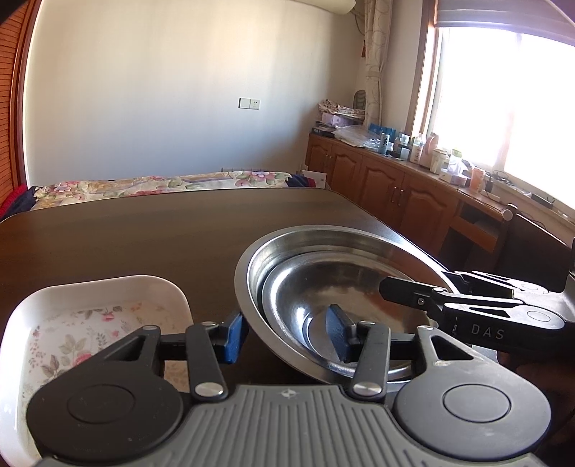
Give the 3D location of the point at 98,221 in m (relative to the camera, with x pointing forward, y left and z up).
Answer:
(0.310, 0.273, 0.041)

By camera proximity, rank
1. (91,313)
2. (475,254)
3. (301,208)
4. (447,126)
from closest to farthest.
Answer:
1. (91,313)
2. (301,208)
3. (475,254)
4. (447,126)

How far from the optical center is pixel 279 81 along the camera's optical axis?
6.254ft

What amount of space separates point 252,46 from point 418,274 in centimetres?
222.7

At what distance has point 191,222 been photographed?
342 mm

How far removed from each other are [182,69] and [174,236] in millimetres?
1945

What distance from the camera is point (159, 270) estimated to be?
246 millimetres

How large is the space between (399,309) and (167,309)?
0.593ft

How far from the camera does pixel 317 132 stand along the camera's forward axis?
2153 mm

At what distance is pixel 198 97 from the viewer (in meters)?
1.726

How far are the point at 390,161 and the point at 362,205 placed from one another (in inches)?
15.07

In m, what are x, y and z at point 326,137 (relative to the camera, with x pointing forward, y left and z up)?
(2.065, -0.303, 0.929)

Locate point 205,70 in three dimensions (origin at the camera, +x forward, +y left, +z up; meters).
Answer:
(1.631, 0.645, 1.369)

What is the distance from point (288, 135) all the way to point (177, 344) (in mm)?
2345

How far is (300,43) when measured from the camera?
1.773m

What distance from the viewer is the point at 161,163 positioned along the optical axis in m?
1.857

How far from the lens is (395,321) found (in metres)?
0.194

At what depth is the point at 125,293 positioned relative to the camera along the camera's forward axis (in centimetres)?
17.6

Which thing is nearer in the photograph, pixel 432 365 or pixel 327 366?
pixel 432 365

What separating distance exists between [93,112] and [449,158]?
247.1 centimetres

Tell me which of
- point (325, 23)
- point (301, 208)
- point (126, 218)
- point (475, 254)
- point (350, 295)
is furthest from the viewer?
point (325, 23)

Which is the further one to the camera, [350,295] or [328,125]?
[328,125]

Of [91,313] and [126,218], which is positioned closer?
[91,313]
